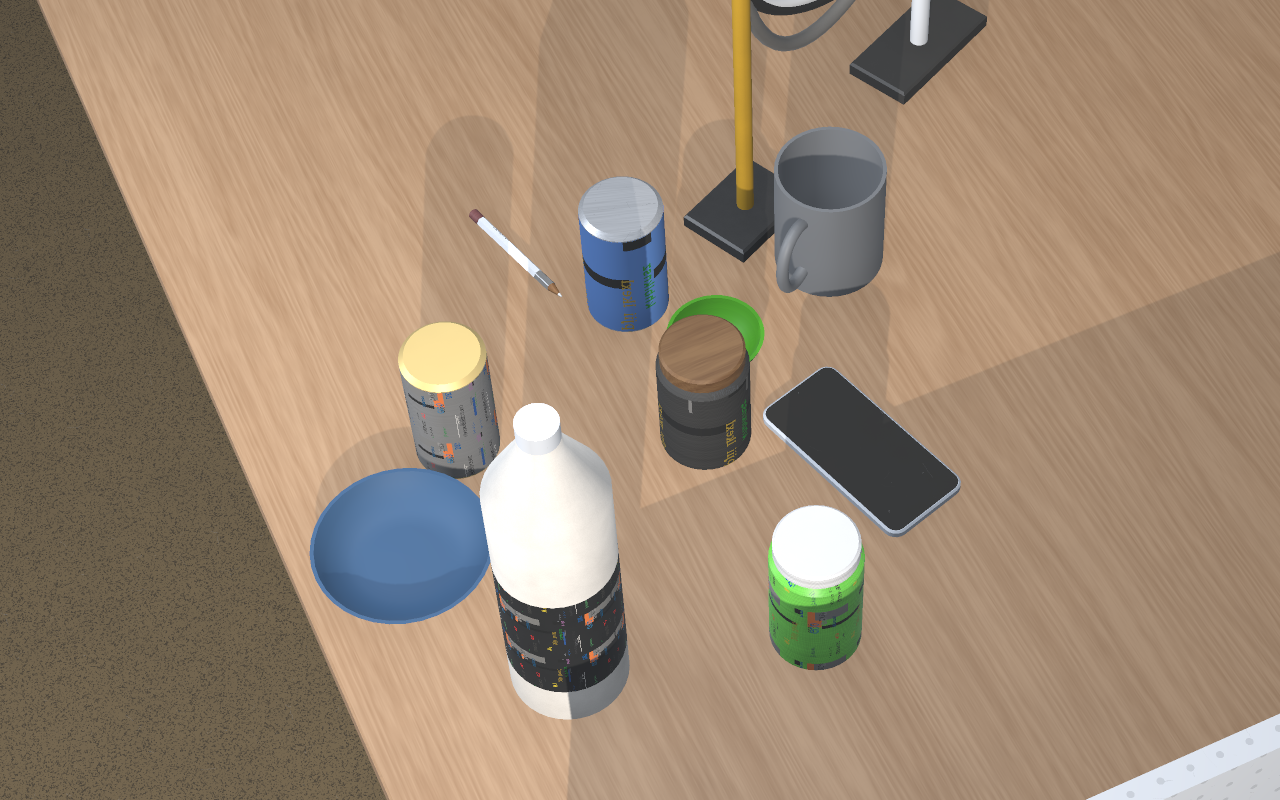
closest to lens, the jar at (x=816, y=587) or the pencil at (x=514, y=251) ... the jar
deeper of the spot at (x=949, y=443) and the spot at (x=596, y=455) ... the spot at (x=949, y=443)
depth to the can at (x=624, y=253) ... 2.00 m
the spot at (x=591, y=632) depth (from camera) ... 1.80 m
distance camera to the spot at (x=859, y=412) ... 2.02 m
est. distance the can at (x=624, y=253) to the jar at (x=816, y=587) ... 0.34 m
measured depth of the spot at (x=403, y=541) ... 1.98 m
